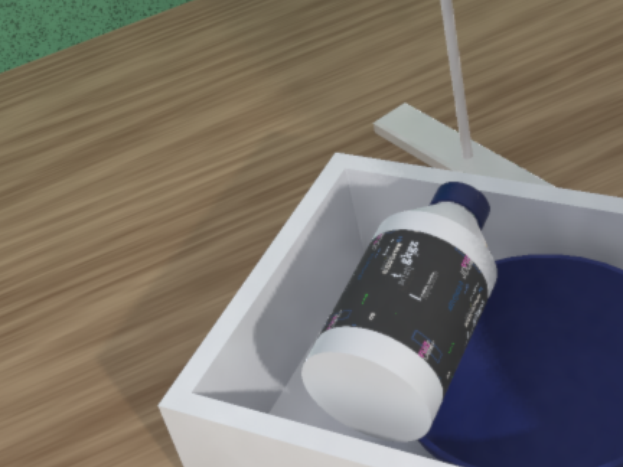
The depth at pixel 478,254 is 57.4 centimetres.
The depth at the bowl at 564,376 is 63.6 centimetres.
From the viewpoint of this photo, the bottle at 405,317 is 54.0 centimetres away.
